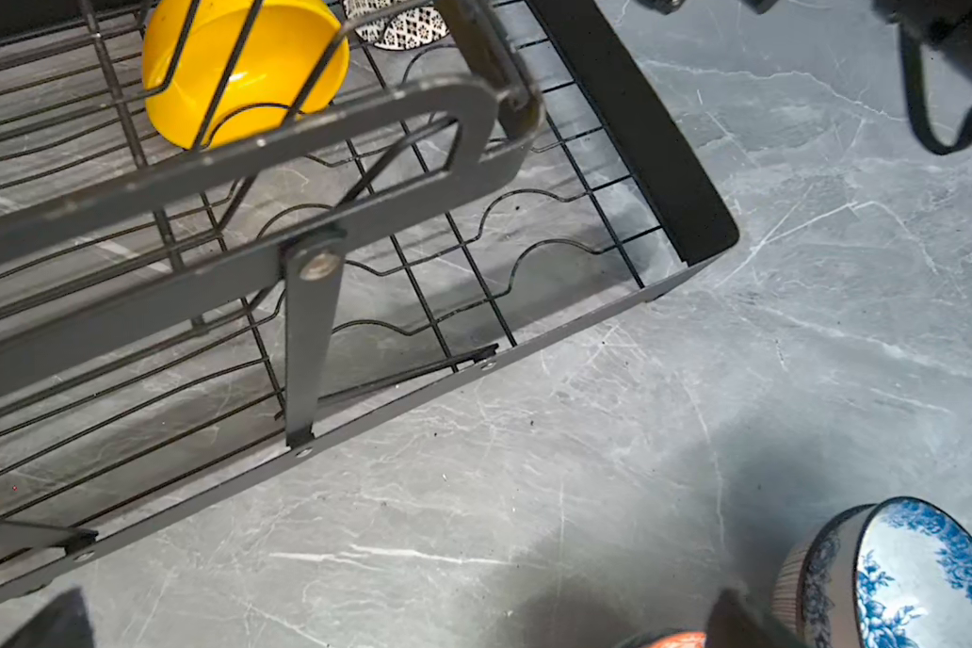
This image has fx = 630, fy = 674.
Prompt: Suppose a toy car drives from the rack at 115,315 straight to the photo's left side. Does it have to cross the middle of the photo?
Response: No

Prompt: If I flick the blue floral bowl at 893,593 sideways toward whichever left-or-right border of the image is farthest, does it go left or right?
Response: Left

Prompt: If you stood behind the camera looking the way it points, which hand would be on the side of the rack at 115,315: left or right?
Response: Left

